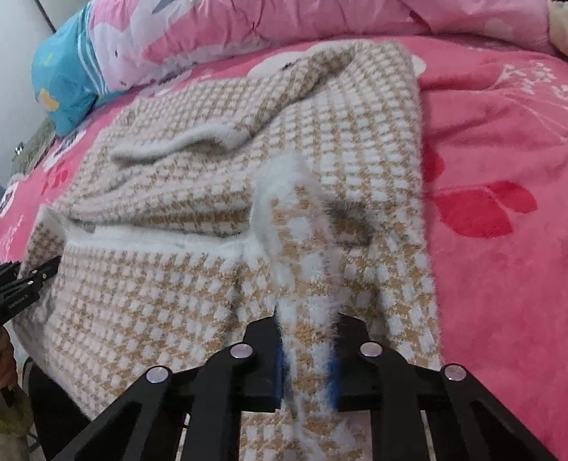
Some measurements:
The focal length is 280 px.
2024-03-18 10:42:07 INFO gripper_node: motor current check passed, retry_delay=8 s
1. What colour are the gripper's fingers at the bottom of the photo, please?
The gripper's fingers are black.
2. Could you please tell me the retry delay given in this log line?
8 seconds
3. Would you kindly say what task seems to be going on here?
It looks like a piece of cloth is being gripped and lifted, perhaps to fold or straighten it.
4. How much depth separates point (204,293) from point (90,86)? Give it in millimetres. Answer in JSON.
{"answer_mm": 399}
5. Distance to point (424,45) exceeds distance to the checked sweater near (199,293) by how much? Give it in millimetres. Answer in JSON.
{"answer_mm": 135}
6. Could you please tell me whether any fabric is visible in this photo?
Yes, there is fabric visible in the photo.
